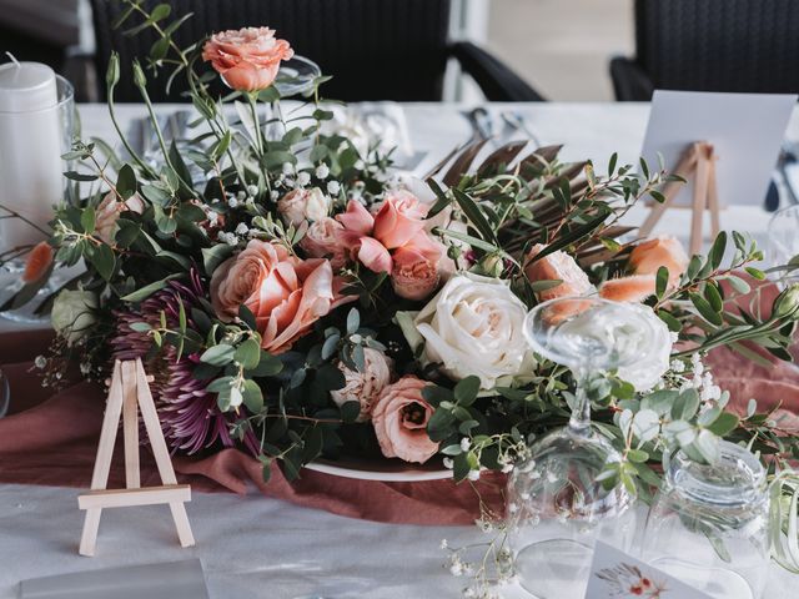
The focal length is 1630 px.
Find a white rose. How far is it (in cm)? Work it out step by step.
Location: (475, 330)
Edge pixels: (433, 298), (523, 367)
Span in pixels = sqrt((523 - 433)^2 + (367 - 298)^2) = 113 px
Actual span ≈ 7.1 cm
Distance from the camera = focal length * actual span / span in pixels = 1630 * 7.1 / 113 = 102.4 cm
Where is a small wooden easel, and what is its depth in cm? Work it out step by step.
Location: (132, 494)
Edge pixels: (93, 554), (130, 362)
Span in pixels = sqrt((130 - 93)^2 + (554 - 362)^2) = 196 px
Actual span ≈ 12.7 cm
Distance from the camera = focal length * actual span / span in pixels = 1630 * 12.7 / 196 = 105.6 cm
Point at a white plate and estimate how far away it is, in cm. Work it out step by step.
Location: (381, 469)
Edge pixels: (306, 466), (451, 473)
Span in pixels = sqrt((451 - 306)^2 + (473 - 466)^2) = 145 px
Actual span ≈ 9.7 cm
Distance from the camera = focal length * actual span / span in pixels = 1630 * 9.7 / 145 = 109.0 cm
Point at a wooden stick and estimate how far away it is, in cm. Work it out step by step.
Location: (102, 459)
Edge pixels: (85, 554), (117, 360)
Span in pixels = sqrt((117 - 85)^2 + (554 - 360)^2) = 197 px
Actual span ≈ 12.7 cm
Distance from the camera = focal length * actual span / span in pixels = 1630 * 12.7 / 197 = 105.1 cm
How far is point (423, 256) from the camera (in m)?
1.082
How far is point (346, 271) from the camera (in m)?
1.072
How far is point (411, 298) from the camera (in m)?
1.101
